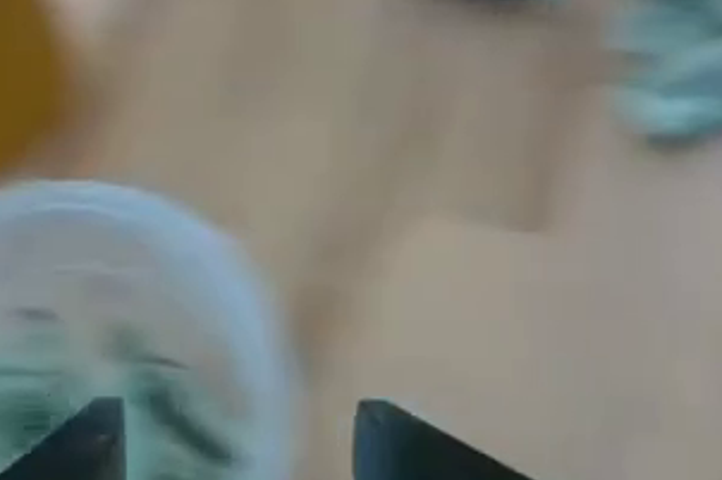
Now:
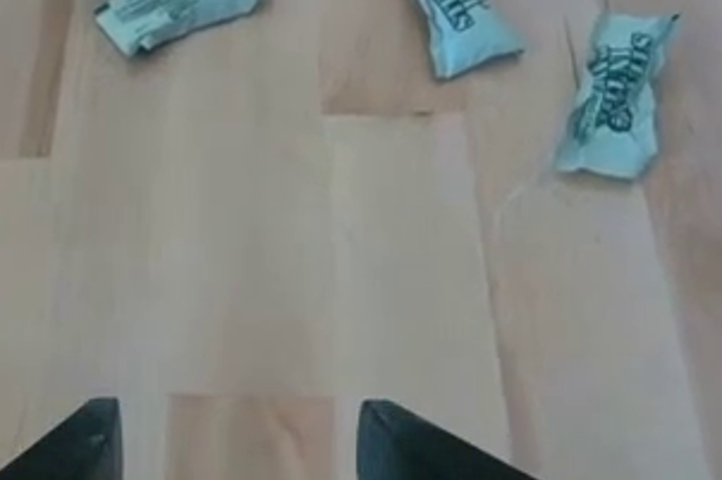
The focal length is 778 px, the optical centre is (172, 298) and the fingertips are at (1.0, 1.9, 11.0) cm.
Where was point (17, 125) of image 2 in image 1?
[515, 191]
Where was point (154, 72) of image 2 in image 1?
[694, 163]
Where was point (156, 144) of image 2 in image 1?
[690, 246]
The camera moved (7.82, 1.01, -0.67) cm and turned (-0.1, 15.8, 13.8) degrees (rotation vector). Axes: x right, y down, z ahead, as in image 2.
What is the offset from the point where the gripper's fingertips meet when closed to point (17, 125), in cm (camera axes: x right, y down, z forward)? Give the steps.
In image 1: (515, 191)
Lens distortion: small
Corrected for the turn = (515, 191) rotated by (0.1, -15.8, -13.8) degrees = (251, 149)
Disparity in x = 251 − 17 = 234 px
Pixels from centre = 251 − 172 = 79 px
Depth = (focal length × move right − pixels from centre × move ahead) / disparity = (778 × 7.82 − 79 × (-0.67)) / 234 = (6083.96 − (-52.93)) / 234 = 6136.89 / 234 = 26.2 cm
Right of the camera = (x − centre x) × depth / focal length = (17 − 172) × 26.2 / 778 = -5.2 cm
Down from the camera = (y − centre y) × depth / focal length = (125 − 298) × 26.2 / 778 = -5.8 cm
Offset = (right, down, depth) − fingertips = (-5.2, -5.8, 26.2) − (1.0, 1.9, 11.0) = (-6.2, -7.7, 15.2) cm
Between the fingers? no
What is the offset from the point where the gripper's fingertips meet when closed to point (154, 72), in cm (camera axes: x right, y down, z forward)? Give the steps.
In image 1: (694, 163)
Lens distortion: small
Corrected for the turn = (694, 163) rotated by (0.1, -15.8, -13.8) degrees = (388, 96)
Disparity in x = 388 − 154 = 234 px
Pixels from centre = 388 − 172 = 216 px
Depth = (focal length × move right − pixels from centre × move ahead) / disparity = (778 × 7.82 − 216 × (-0.67)) / 234 = (6083.96 − (-144.72)) / 234 = 6228.68 / 234 = 26.6 cm
Right of the camera = (x − centre x) × depth / focal length = (154 − 172) × 26.6 / 778 = -0.6 cm
Down from the camera = (y − centre y) × depth / focal length = (72 − 298) × 26.6 / 778 = -7.7 cm
Offset = (right, down, depth) − fingertips = (-0.6, -7.7, 26.6) − (1.0, 1.9, 11.0) = (-1.6, -9.6, 15.6) cm
Between the fingers? no
